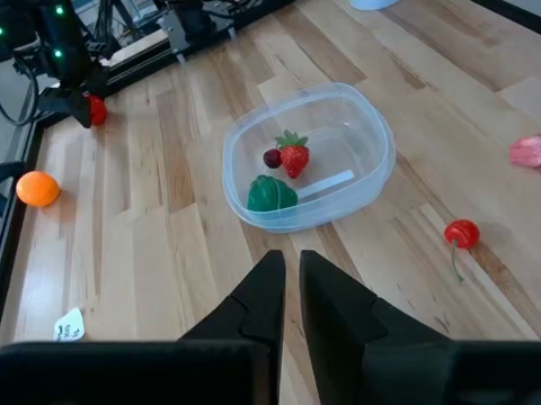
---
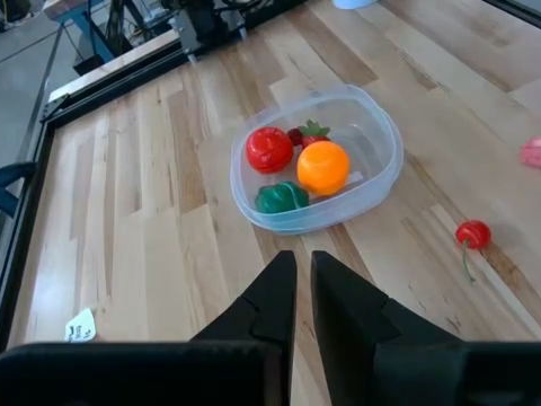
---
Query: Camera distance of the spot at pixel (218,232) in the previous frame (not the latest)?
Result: It's 39.9 cm away.
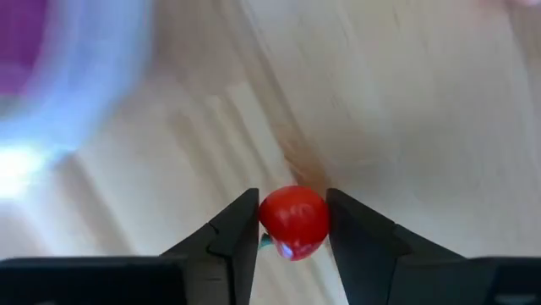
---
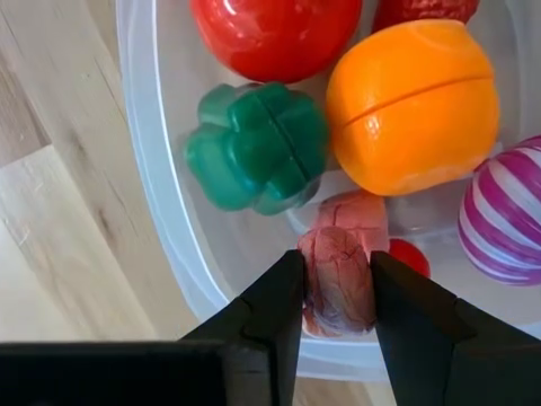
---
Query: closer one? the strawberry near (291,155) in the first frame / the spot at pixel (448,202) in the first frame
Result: The spot at pixel (448,202) in the first frame, by the look of it.
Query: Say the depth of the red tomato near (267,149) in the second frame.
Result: It's about 40.0 cm away.
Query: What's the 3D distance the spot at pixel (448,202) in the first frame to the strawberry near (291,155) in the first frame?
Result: Roughly 16.0 cm.
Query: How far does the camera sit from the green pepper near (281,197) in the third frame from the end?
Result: About 35.6 cm.
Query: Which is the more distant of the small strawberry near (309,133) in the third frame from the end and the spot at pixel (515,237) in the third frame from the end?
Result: That's the small strawberry near (309,133) in the third frame from the end.
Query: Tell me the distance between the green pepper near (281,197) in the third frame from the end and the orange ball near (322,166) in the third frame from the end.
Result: Around 5.0 cm, point to point.
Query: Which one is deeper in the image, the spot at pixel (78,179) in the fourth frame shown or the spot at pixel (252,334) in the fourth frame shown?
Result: The spot at pixel (78,179) in the fourth frame shown is farther.
